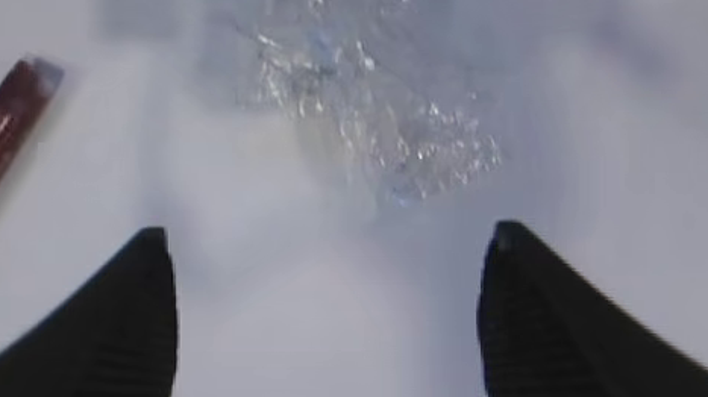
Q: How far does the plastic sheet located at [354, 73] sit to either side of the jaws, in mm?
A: right by 11mm
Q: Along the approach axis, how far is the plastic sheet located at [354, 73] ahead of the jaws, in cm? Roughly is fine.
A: 12cm
